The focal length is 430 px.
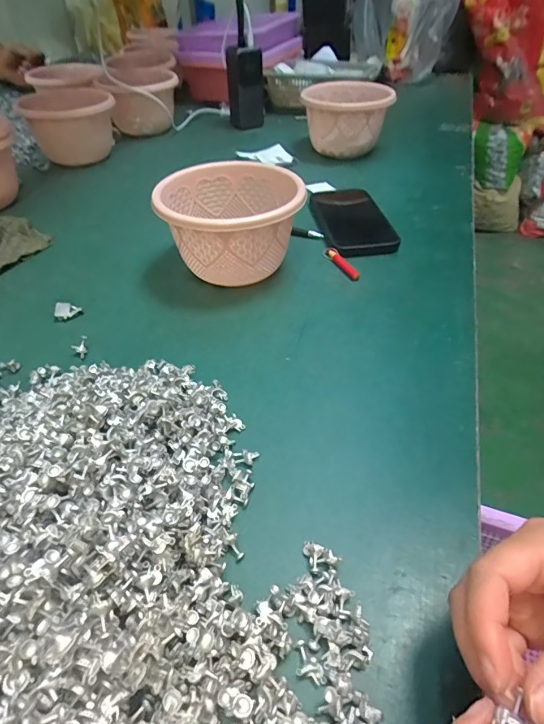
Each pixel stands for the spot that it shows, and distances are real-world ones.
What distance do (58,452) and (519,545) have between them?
0.744 ft

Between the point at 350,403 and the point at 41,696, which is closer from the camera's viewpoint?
the point at 41,696

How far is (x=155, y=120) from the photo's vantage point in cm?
77.1

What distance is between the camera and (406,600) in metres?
0.23

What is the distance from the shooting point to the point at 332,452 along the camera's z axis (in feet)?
1.00

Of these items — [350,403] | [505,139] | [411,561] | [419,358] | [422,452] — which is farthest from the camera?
[505,139]

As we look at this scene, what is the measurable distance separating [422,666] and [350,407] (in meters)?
0.17

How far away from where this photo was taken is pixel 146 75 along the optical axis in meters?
0.81

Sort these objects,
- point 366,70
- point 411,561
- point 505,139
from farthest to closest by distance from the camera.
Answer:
point 505,139
point 366,70
point 411,561

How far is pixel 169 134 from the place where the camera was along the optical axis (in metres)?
0.79

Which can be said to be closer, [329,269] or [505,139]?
[329,269]

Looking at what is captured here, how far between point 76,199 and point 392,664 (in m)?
0.67

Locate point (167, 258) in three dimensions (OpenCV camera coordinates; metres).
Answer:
(-0.118, -0.116, 0.480)

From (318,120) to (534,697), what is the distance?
0.72 meters

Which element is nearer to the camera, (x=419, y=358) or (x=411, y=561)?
(x=411, y=561)

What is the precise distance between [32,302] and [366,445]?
0.36 m

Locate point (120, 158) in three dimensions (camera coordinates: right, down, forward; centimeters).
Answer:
(-25.7, -34.7, 72.5)

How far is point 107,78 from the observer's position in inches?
29.12

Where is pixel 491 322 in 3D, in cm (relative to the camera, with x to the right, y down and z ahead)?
(76.3, -13.6, 148.0)

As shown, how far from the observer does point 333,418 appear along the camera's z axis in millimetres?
325

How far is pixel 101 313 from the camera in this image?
41.8 cm

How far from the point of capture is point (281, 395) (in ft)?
1.11

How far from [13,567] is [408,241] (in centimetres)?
49.1
